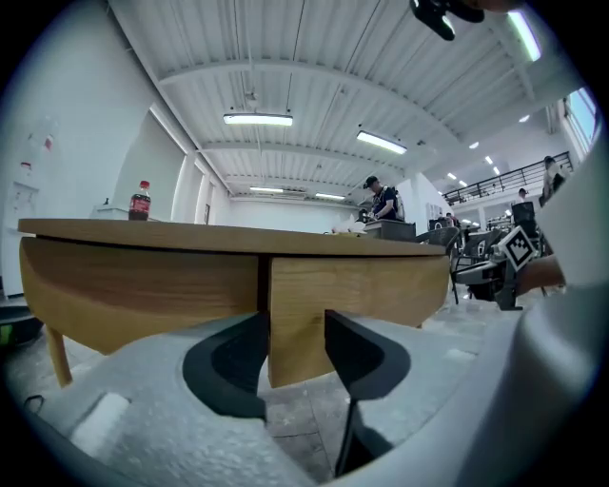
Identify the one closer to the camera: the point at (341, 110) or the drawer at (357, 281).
That would be the drawer at (357, 281).
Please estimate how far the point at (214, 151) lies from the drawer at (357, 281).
4.10m or so.
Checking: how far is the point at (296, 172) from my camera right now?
Around 4.47m.
